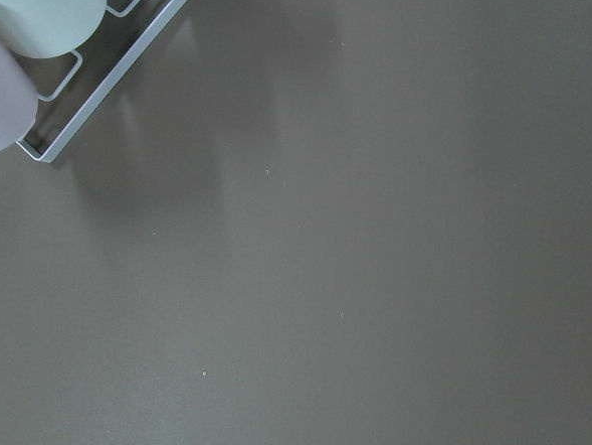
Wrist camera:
How far off is point (182, 364) from point (219, 216) in cm? Reply in plain English.
Answer: About 12.0 cm.
At what distance from the camera does point (203, 185) appear in cm? Reply in plain English.
Answer: 36.4 cm, roughly.
Can you tell how far point (219, 216) is from the camera in cm? Reply in plain English.
Answer: It's roughly 36.3 cm from the lens.
Tell me how far into the scene point (273, 412) sits, measured from the camera. Measure in cm. Reply in plain English.
Answer: I'd estimate 35.8 cm.
